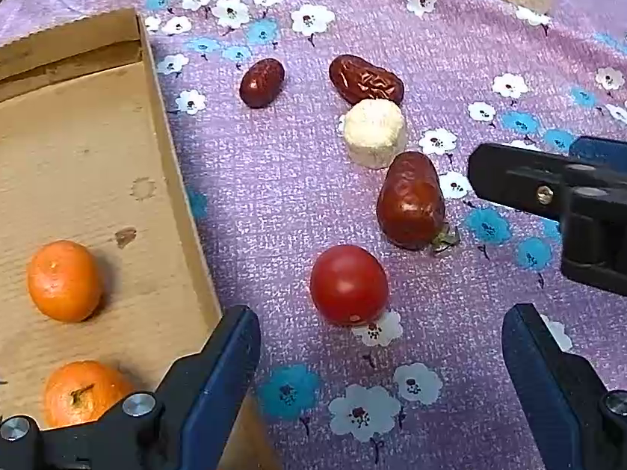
### Regarding the picture, is the white chunk down or up from the red tomato at x=349, y=285?
up

### Is the red tomato at x=349, y=285 narrow enough for the jaws at an opening of 70 mm? Return a boolean.
true

### Toward the large red date, does the red tomato at x=349, y=285 need to move up or down in the image?
up

### For the large red date to end up horizontally centred in the image, which way sideways does it need to move?
left

### With an aperture of 53 mm, is the gripper too narrow for the large red date? Return a boolean.
false

